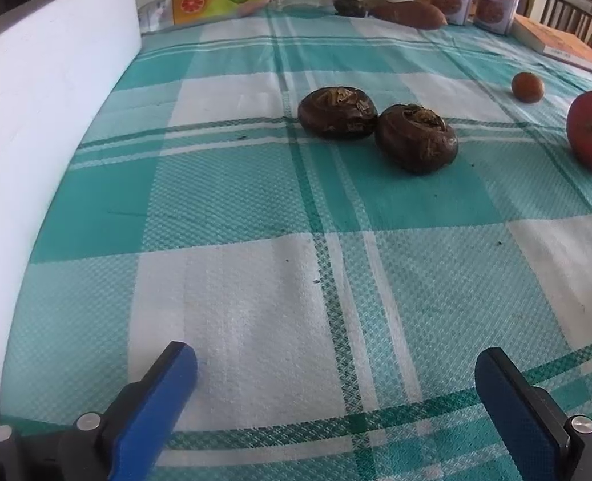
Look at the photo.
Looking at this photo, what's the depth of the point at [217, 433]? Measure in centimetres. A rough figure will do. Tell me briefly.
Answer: The point at [217, 433] lies at roughly 10 centimetres from the camera.
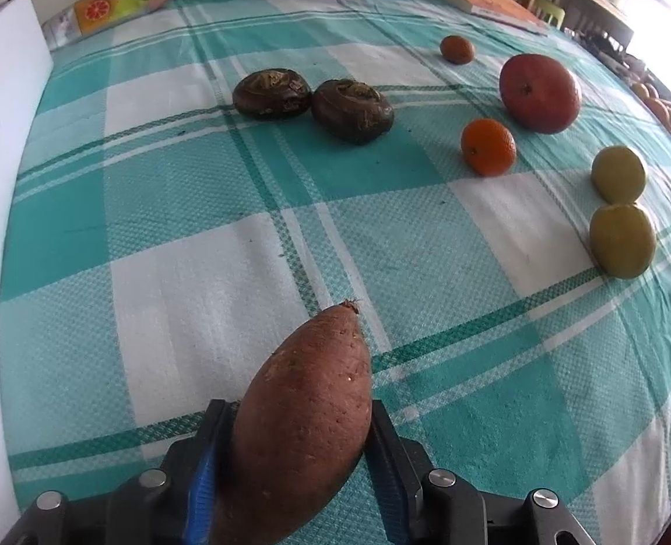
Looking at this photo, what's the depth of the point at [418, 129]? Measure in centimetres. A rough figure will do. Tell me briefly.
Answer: The point at [418, 129] lies at roughly 22 centimetres from the camera.
